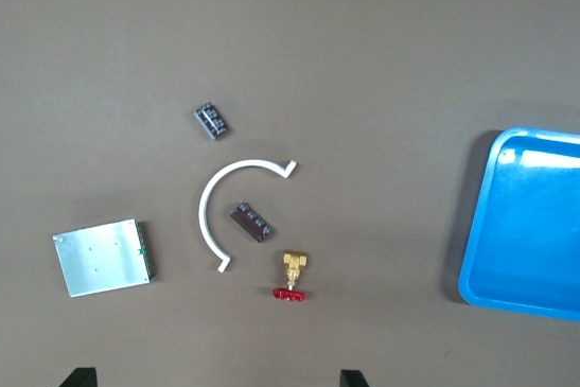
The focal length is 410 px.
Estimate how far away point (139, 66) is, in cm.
60.4
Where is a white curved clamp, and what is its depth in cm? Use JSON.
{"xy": [284, 171], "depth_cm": 59.7}
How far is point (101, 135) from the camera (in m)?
0.62
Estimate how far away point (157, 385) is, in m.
0.69
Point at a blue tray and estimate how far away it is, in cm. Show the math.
Location: (522, 256)
Edges: (517, 311), (542, 130)
Span in pixels = sqrt((542 - 517)**2 + (311 - 130)**2) = 183 px
True span ~ 26.2 cm
Distance = focal length * true span / span in pixels = 410 * 26.2 / 183 = 58.7 cm
